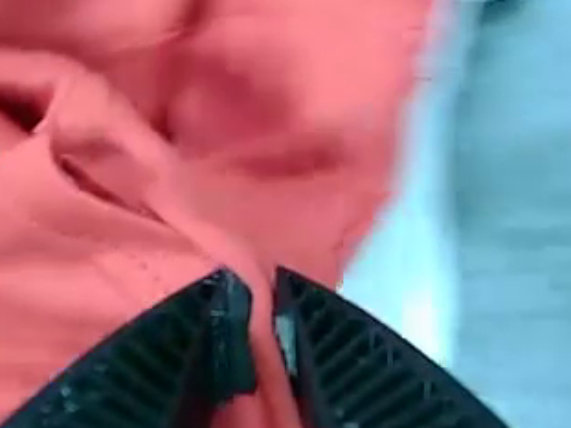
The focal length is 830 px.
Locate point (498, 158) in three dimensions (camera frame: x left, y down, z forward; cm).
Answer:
(-5.5, -1.4, 21.5)

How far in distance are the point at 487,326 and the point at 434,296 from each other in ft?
0.06

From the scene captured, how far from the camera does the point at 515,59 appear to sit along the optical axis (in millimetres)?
214

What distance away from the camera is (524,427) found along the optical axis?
218mm

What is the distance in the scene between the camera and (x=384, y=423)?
3.75 inches

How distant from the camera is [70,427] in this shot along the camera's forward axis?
0.10 meters

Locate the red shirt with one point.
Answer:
(151, 89)

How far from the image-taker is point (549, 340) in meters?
0.22

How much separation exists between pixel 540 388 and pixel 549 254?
0.03m

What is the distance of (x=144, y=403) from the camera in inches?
4.00

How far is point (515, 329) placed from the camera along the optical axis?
21.7 centimetres

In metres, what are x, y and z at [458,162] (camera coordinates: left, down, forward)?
(-0.045, -0.013, 0.216)

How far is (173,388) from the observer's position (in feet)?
0.34
